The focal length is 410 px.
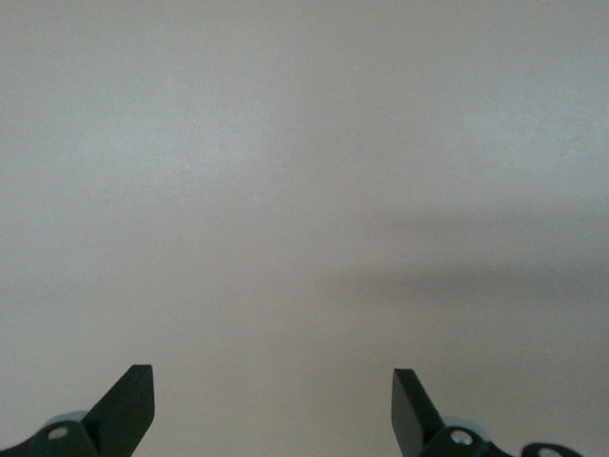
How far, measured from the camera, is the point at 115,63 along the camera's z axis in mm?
557

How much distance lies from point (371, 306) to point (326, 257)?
0.098 meters

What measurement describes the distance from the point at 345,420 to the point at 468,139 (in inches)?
17.60

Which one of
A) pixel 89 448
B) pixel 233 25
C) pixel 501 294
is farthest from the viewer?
pixel 501 294

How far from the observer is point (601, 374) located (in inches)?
23.35

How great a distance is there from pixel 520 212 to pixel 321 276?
294 millimetres

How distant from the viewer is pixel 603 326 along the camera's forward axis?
1.923 feet

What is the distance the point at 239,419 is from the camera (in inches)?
24.07

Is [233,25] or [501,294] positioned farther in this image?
[501,294]

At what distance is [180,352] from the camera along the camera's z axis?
1.973 feet

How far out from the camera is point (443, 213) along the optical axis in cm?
57.4

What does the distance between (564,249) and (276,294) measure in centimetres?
41.5

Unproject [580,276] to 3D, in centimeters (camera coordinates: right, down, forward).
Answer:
(39.4, 6.8, 58.0)

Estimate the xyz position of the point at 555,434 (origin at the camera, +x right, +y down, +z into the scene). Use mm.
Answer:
(376, 310, 602)

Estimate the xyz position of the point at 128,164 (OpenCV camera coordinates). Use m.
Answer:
(-0.249, -0.091, 0.572)

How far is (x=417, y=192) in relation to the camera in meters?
0.571

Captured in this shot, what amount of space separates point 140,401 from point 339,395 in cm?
51.5

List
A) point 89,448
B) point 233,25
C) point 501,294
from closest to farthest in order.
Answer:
point 89,448, point 233,25, point 501,294

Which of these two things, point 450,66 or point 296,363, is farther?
point 296,363

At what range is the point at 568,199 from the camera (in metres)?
0.569

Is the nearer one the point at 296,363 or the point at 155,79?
the point at 155,79

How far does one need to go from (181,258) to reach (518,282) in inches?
19.13

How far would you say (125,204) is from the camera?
1.897 feet
